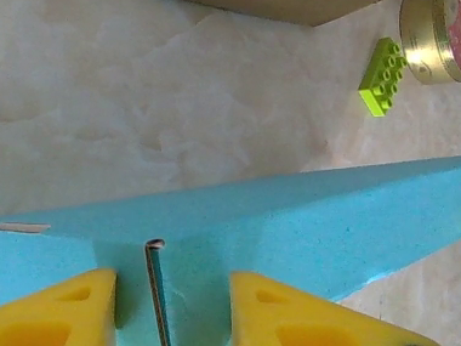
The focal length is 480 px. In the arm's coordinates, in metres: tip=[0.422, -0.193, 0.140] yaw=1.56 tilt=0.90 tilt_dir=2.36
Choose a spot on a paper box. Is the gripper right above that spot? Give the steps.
Paper box: pixel (326, 232)
Going straight down, the gripper lands at: (173, 296)
Error right in the image ≈ 0.049 m
Error up in the image ≈ 0.010 m
Image right, in the arm's axes = (cos(yaw), sin(yaw)) = (cos(1.56), sin(1.56)) = (0.011, 1.000)
Image up, in the arm's axes = (-sin(yaw), cos(yaw)) = (-1.000, 0.011)
Move = error right · image right + error up · image up = 0.049 · (0.011, 1.000) + 0.010 · (-1.000, 0.011) = (-0.009, 0.049) m
Goal = tip + move = (0.422, -0.193) + (-0.009, 0.049) = (0.413, -0.144) m
Distance to move = √((-0.009)² + 0.049²) = 0.050 m
Lined up (within 0.02 m)? 0.050 ≥ 0.02, so no
